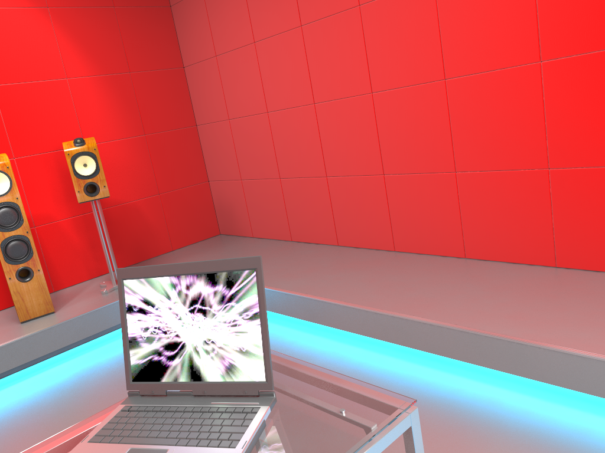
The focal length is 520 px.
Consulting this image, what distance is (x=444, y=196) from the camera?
297 centimetres

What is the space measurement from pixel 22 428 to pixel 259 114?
8.32 ft

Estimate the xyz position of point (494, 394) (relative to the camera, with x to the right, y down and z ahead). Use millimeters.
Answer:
(769, 674, 2094)

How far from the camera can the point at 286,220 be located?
4064 millimetres

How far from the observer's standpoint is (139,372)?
111 cm

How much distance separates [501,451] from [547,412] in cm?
29

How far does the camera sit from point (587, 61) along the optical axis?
2261mm

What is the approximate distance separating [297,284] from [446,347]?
3.50 ft

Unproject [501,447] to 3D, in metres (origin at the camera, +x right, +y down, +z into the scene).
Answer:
(0.68, 0.76, 1.79)

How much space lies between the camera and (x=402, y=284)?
9.09 feet

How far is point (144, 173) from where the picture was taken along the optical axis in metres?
4.30

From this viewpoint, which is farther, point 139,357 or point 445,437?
point 445,437

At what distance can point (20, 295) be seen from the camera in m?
3.24

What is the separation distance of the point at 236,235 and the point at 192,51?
5.23 feet

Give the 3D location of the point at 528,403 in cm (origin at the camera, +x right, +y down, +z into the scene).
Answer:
(87, 68, 201)

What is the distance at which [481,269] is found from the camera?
277 cm

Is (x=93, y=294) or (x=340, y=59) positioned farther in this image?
(x=93, y=294)

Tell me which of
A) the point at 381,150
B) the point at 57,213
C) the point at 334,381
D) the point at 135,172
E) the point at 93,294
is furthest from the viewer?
the point at 135,172

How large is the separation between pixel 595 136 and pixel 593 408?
1165mm

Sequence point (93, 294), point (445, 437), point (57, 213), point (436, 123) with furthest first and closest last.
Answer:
point (57, 213), point (93, 294), point (436, 123), point (445, 437)

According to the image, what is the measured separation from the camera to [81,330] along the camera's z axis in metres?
3.23

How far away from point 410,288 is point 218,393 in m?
1.79

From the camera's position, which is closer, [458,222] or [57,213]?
[458,222]
